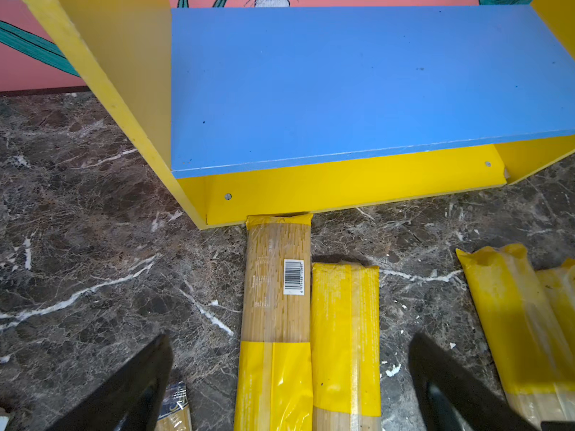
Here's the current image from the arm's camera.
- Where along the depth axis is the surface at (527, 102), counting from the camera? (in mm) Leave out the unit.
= 266
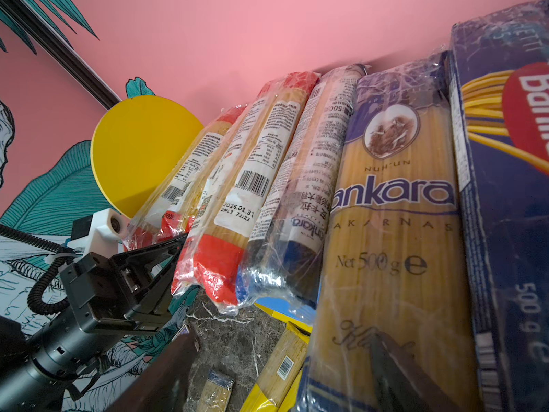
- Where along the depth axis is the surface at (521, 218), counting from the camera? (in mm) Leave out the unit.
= 88
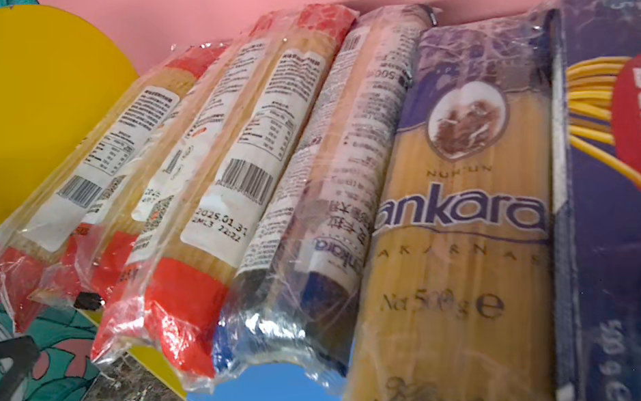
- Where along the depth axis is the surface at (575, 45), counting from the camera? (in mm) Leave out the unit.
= 225
